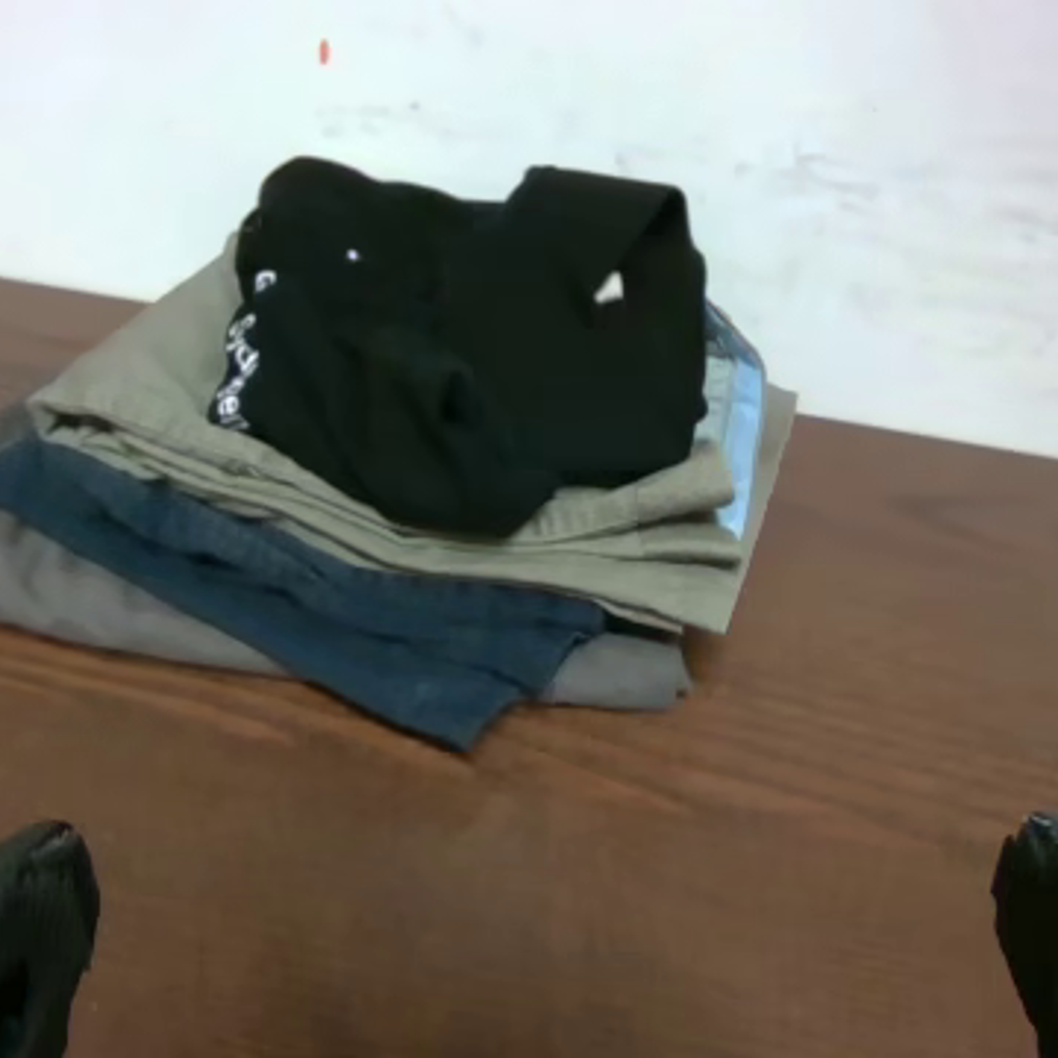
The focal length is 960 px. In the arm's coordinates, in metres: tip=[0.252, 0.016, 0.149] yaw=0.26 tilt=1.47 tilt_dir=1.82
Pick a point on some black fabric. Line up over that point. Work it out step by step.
Black fabric: at (442, 377)
Spot straight below the gripper: below the picture
Error right in the picture ≈ -0.030 m
Error up in the picture ≈ 0.251 m
Picture right, in the arm's axes = (cos(yaw), sin(yaw)) = (cos(0.26), sin(0.26)) = (0.966, 0.257)
Picture up, in the arm's axes = (-sin(yaw), cos(yaw)) = (-0.257, 0.966)
Move = error right × picture right + error up × picture up = -0.030 × (0.966, 0.257) + 0.251 × (-0.257, 0.966) = (-0.093, 0.235) m
New position = tip + move = (0.252, 0.016) + (-0.093, 0.235) = (0.159, 0.251) m
Length of the move = √((-0.093)² + 0.235²) = 0.253 m
Lined up to begin with (within 0.02 m)? 0.253 ≥ 0.02, so no
